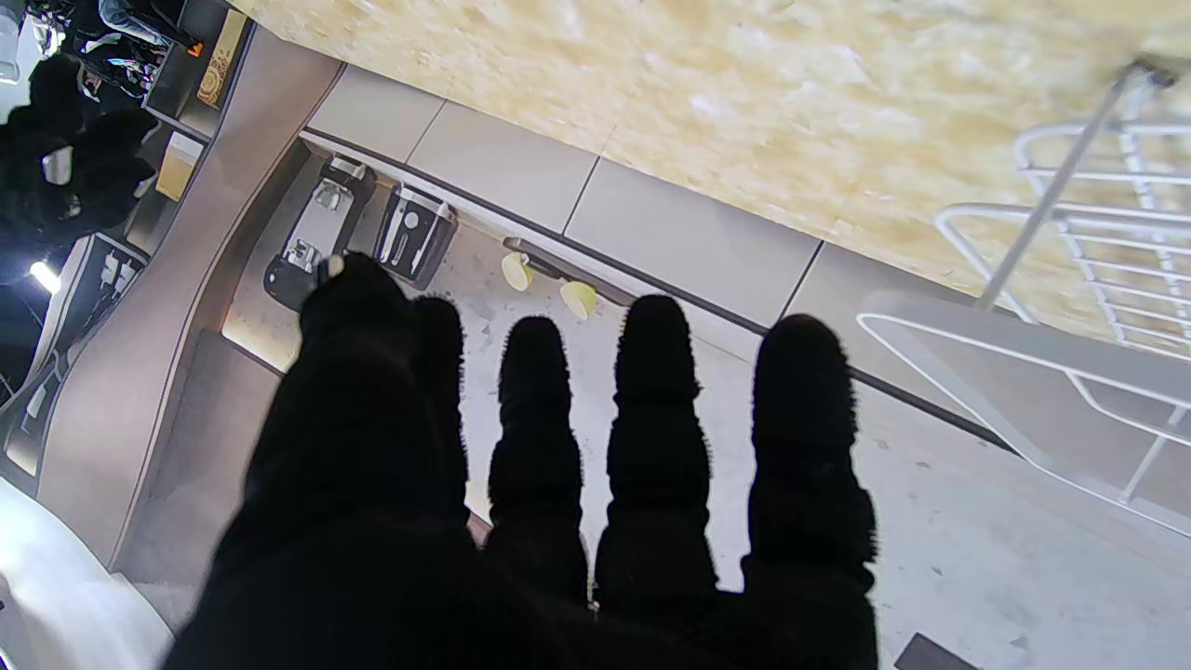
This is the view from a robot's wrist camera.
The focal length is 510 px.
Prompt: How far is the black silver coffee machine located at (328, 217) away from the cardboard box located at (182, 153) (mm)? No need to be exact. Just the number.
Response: 447

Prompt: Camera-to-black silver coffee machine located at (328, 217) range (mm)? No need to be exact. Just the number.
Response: 658

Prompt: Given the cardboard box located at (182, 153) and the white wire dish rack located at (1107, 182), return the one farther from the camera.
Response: cardboard box

